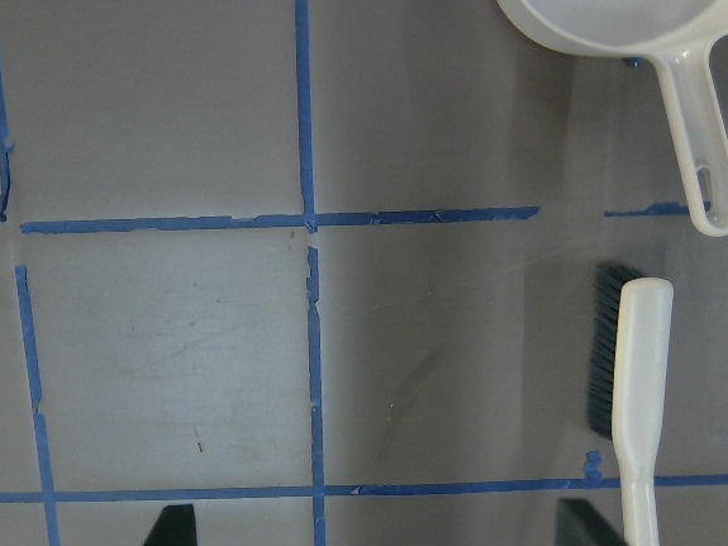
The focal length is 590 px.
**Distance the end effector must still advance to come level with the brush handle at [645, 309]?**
28.1 centimetres

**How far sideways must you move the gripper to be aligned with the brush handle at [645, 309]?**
Right 22.1 centimetres

